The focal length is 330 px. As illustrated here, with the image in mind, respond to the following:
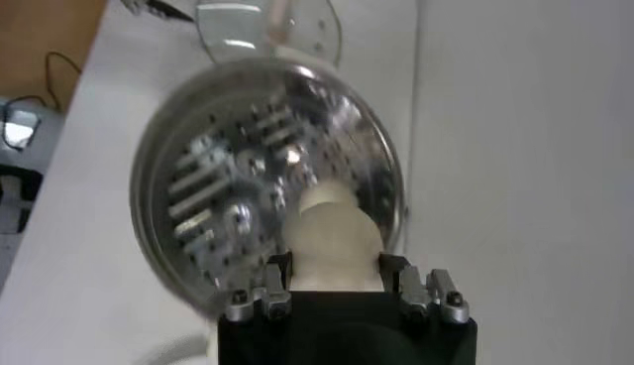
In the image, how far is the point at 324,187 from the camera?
1.328ft

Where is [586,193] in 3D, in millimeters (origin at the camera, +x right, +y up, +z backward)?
(612, -23, -738)

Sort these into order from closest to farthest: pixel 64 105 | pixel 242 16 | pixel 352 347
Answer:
pixel 352 347 → pixel 242 16 → pixel 64 105

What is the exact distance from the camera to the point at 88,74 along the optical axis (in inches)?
20.27

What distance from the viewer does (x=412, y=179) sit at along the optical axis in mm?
628

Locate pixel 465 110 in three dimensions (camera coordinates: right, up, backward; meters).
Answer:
(0.310, 0.157, -0.694)

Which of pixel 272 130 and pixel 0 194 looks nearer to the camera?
pixel 272 130

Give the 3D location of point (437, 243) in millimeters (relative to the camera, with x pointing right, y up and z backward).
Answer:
(221, -113, -614)

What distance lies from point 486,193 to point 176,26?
676 millimetres

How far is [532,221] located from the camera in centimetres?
68.5

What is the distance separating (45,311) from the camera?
17.10 inches

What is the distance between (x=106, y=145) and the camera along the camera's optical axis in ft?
1.641

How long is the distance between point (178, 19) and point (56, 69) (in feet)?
3.084

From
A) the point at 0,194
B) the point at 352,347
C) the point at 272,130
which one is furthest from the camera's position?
the point at 0,194

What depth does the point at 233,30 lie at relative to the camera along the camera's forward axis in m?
0.601

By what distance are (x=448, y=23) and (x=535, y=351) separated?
69.9cm

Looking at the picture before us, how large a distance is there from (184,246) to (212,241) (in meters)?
0.031

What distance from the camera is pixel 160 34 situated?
1.846 ft

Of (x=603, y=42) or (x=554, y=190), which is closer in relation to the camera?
(x=554, y=190)

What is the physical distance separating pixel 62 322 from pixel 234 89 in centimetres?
39.2

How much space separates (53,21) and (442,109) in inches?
56.07

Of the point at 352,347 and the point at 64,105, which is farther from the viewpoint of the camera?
the point at 64,105

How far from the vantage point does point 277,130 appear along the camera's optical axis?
1.417 ft
